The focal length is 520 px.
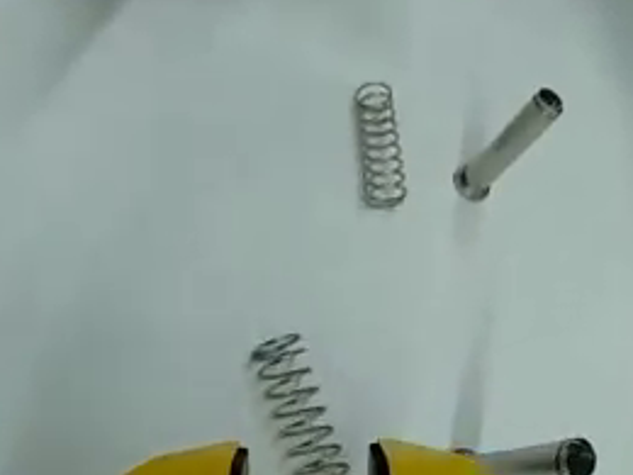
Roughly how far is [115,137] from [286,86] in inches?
2.82

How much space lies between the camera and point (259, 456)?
0.137 meters

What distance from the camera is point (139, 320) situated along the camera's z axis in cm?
14.4

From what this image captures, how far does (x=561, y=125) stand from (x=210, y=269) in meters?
0.200

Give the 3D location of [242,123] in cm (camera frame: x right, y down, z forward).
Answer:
(-2.7, -4.3, 18.7)

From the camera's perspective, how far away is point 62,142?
0.527 ft

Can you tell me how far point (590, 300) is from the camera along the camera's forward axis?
0.200 meters

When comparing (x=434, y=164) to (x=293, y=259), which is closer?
(x=293, y=259)

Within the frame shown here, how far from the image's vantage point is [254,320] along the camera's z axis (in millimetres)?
155

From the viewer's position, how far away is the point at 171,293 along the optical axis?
15.0 centimetres

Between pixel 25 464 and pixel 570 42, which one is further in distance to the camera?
pixel 570 42

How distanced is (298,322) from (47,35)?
15.2 cm

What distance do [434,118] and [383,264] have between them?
8.0 centimetres

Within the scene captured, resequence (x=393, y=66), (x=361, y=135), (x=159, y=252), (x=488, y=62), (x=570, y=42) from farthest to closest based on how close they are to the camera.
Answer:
(x=570, y=42)
(x=488, y=62)
(x=393, y=66)
(x=361, y=135)
(x=159, y=252)

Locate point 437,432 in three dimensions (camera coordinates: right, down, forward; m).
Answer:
(0.039, 0.063, 0.155)

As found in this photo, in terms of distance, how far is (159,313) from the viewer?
147mm

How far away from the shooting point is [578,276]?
204 mm

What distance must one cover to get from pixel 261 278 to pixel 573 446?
10.4 centimetres

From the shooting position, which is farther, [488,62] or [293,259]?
[488,62]

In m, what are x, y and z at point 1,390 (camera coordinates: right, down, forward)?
(-0.088, 0.044, 0.121)

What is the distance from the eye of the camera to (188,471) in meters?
0.090

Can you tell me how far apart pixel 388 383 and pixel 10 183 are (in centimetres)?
13.9

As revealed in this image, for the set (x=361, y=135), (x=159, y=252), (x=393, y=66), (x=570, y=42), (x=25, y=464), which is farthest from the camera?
(x=570, y=42)
